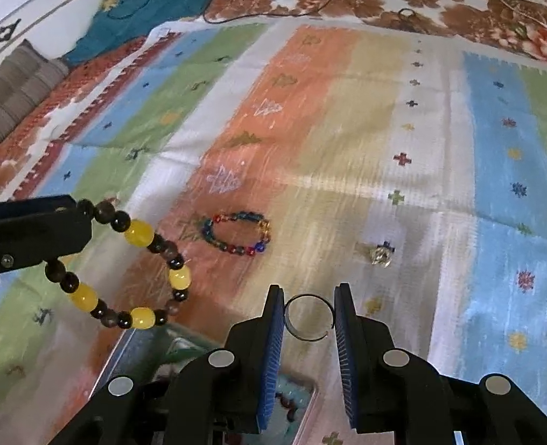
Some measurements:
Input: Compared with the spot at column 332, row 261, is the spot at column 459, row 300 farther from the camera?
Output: no
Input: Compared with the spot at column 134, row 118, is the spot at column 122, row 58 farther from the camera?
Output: yes
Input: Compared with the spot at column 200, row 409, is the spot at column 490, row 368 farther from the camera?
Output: yes
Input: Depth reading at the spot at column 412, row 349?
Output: 23.0 centimeters
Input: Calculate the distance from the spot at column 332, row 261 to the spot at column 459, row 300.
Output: 11.9 centimeters
